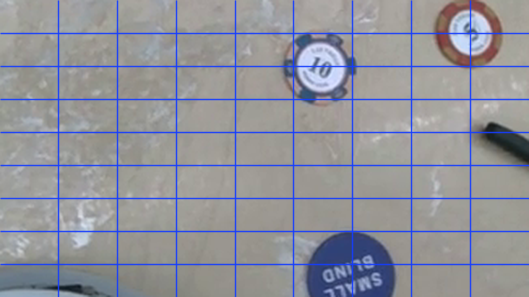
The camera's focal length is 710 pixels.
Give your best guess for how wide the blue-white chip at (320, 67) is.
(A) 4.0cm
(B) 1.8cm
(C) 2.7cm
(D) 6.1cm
A

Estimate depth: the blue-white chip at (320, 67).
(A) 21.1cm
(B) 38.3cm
B

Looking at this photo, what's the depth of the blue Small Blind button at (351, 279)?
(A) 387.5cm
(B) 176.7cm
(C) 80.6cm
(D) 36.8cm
D

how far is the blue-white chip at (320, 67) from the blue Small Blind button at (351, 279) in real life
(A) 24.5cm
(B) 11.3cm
B

